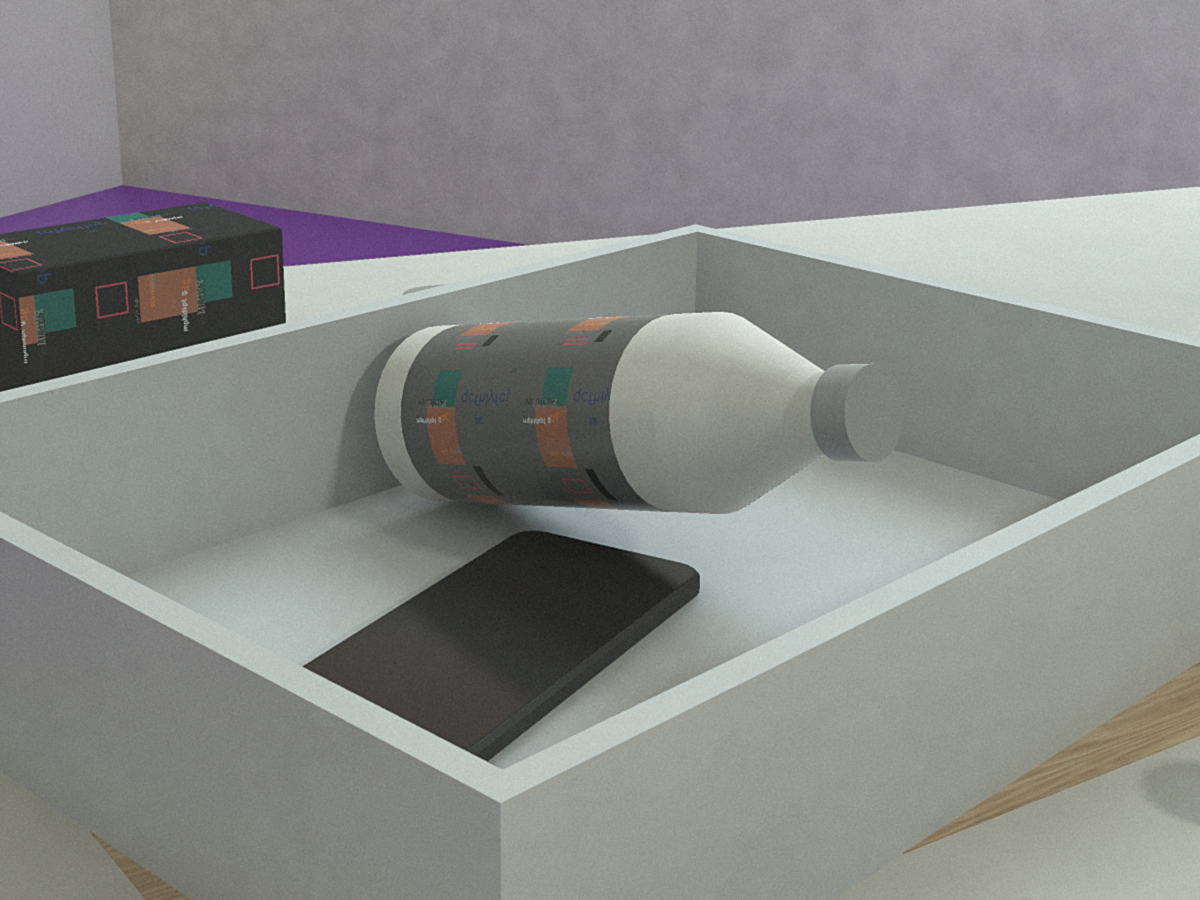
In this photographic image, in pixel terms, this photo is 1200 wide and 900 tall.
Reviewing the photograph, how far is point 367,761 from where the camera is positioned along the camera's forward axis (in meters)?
0.41

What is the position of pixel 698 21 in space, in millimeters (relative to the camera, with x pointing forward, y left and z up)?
(3808, -194, 842)

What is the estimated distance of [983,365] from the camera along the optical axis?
0.75 m

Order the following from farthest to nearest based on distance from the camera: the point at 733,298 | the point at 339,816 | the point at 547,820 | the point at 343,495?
the point at 733,298 > the point at 343,495 > the point at 339,816 > the point at 547,820

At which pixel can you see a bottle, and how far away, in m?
(622, 413), 0.619 m

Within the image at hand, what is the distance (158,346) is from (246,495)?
151 mm

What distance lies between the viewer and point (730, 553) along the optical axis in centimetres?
68.9

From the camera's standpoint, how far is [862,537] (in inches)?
27.73

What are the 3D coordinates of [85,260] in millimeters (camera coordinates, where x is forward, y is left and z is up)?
(786, 209, 77)

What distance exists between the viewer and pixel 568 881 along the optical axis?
0.41 m

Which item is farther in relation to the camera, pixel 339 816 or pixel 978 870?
pixel 978 870

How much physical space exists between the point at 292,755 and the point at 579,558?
0.24m

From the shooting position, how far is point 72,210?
4.40 metres

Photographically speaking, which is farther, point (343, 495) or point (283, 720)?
point (343, 495)

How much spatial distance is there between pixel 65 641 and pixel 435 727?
108mm

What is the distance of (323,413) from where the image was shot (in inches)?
27.97

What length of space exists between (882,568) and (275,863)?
11.47 inches

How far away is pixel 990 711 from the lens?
1.720 feet
